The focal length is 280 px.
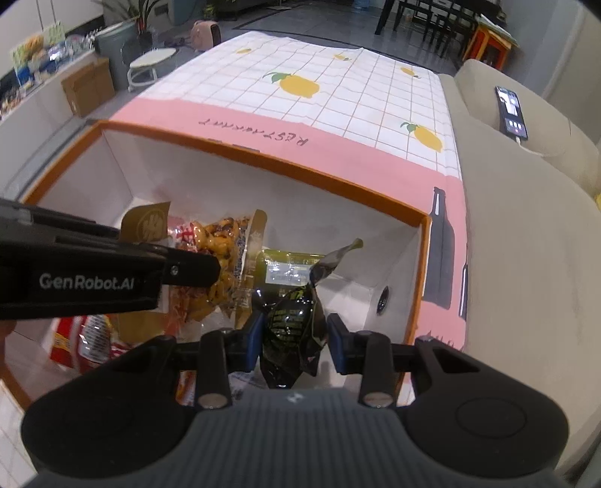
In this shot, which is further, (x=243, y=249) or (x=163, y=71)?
(x=163, y=71)

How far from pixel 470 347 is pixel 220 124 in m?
0.431

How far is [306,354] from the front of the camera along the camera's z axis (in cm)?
12.8

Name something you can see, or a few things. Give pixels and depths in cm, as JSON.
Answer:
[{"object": "crumpled dark green-black packet", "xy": [293, 319], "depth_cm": 13.0}, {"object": "orange-rimmed white box", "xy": [262, 160], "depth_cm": 17.6}]

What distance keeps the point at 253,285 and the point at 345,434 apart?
11.7cm

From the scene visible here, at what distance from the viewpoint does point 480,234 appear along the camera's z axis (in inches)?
12.40

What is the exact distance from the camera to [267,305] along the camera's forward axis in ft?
0.467

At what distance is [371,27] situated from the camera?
2.262 meters

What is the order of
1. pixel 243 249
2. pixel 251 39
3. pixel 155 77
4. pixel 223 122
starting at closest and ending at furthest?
pixel 243 249 → pixel 223 122 → pixel 251 39 → pixel 155 77

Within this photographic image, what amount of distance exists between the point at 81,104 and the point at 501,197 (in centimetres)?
176.4

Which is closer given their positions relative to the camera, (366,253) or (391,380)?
(391,380)

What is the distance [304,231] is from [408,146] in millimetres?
274

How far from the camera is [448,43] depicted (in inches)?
86.38

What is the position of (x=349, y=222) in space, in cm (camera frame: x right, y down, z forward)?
(3.6, -2.2, 19.1)

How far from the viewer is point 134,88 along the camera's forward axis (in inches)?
45.83

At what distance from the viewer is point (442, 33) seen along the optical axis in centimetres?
216.0

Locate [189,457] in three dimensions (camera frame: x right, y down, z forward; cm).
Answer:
(-1.9, 3.6, 3.8)

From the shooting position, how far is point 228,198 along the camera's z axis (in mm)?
223
